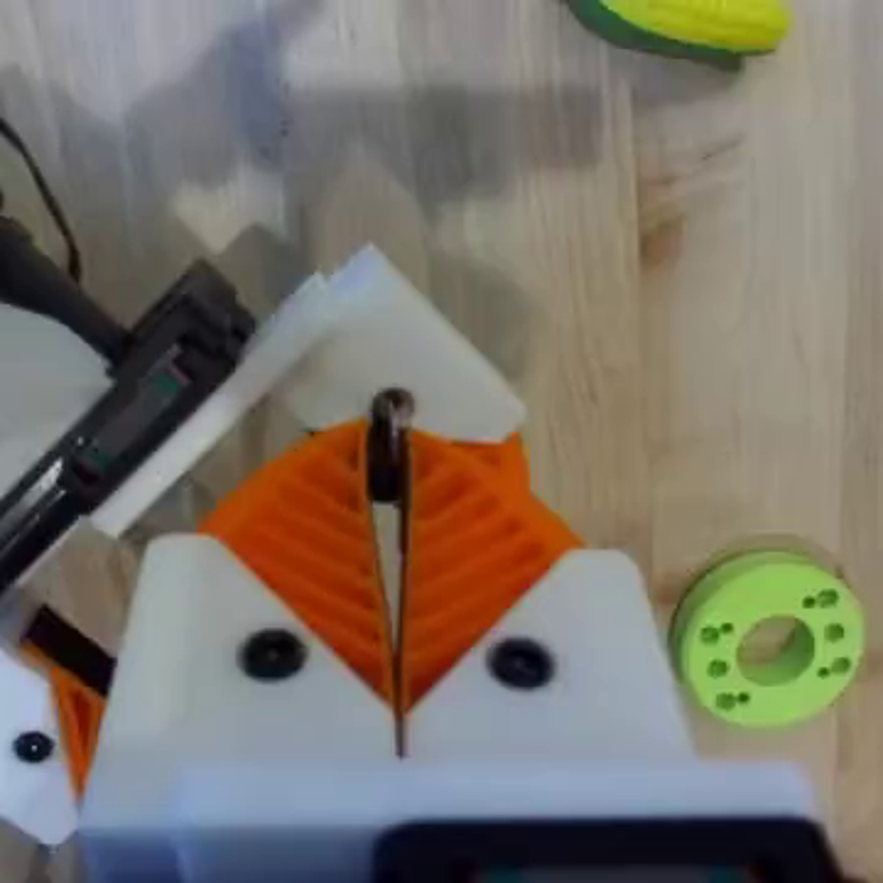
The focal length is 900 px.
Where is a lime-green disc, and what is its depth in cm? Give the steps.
Pixel: (761, 587)
Edges: (702, 705), (832, 575)
Size in pixels = √((832 − 702)² + (705 − 575)²) = 184 px
Real size ≈ 8.6 cm
Depth = focal length × real size ÷ size in pixels = 900 × 8.6 ÷ 184 = 42.1 cm
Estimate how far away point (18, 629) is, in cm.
23.1
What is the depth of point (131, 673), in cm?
12.3
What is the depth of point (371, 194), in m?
0.368
